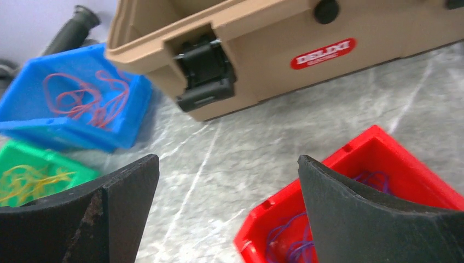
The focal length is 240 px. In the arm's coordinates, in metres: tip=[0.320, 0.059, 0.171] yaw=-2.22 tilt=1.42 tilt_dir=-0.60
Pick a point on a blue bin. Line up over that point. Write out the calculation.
Blue bin: pixel (31, 124)
Where the gripper would land: (277, 213)
Error right in the image: about -0.331 m
Error up in the image: about 0.122 m
Image right, in the arm's axes = (cos(yaw), sin(yaw)) = (cos(-2.22), sin(-2.22)) = (-0.605, -0.797)
Image up, in the arm's axes = (-sin(yaw), cos(yaw)) = (0.797, -0.605)
Move = error right * image right + error up * image up = -0.331 * (-0.605, -0.797) + 0.122 * (0.797, -0.605) = (0.297, 0.190) m
New position = tip + move = (0.320, 0.059) + (0.297, 0.190) = (0.617, 0.249) m
Distance to move = sqrt(0.297^2 + 0.190^2) = 0.353 m
Lined up already (within 0.02 m)? 0.353 >= 0.02, so no
